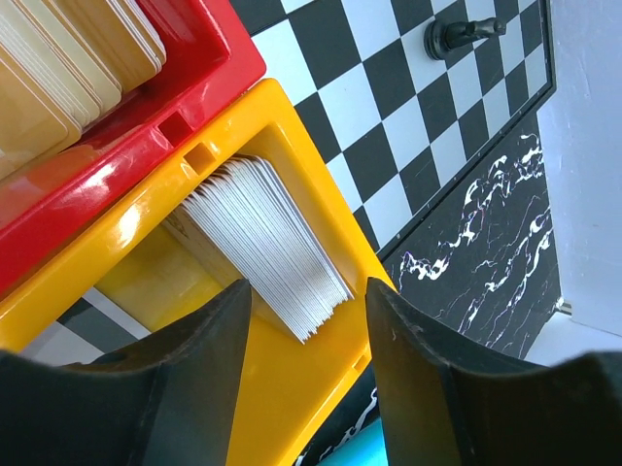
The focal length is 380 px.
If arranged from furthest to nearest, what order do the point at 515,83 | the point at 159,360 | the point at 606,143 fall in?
1. the point at 606,143
2. the point at 515,83
3. the point at 159,360

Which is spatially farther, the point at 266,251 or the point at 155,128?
the point at 266,251

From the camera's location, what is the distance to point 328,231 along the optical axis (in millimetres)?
153

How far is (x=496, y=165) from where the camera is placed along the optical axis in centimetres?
35.5

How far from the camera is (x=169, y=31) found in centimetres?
11.3

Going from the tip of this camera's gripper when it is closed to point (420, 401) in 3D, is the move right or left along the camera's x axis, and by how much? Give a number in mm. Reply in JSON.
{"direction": "right", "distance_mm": 23}

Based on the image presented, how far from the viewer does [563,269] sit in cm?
51.6

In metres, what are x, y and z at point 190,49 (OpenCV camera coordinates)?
(-0.036, -0.056, 0.113)

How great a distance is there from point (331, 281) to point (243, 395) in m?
0.065

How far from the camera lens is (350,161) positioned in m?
0.223

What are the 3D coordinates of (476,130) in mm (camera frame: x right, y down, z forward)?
(128, -82, 293)

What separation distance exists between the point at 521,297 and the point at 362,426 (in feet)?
0.875

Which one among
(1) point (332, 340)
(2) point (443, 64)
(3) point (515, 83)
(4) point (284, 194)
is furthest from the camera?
(3) point (515, 83)

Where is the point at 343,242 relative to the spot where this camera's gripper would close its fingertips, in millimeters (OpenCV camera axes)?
(14, -18, 6)

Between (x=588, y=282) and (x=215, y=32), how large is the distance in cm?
57.4

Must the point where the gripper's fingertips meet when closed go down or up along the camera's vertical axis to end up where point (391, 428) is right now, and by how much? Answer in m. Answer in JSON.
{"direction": "down", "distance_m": 0.033}

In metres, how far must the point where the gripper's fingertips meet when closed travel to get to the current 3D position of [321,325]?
0.035

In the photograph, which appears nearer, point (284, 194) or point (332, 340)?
point (284, 194)

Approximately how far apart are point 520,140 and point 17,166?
1.312ft

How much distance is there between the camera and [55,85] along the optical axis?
0.384ft

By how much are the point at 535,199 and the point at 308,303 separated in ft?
1.185

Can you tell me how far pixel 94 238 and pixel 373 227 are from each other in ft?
0.593

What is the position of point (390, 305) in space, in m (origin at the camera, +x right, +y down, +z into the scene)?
(0.023, 0.020, 0.112)

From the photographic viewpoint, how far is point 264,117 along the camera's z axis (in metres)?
0.115

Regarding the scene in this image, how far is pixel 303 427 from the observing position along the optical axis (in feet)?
0.498

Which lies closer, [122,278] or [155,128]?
[155,128]

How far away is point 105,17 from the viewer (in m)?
0.111
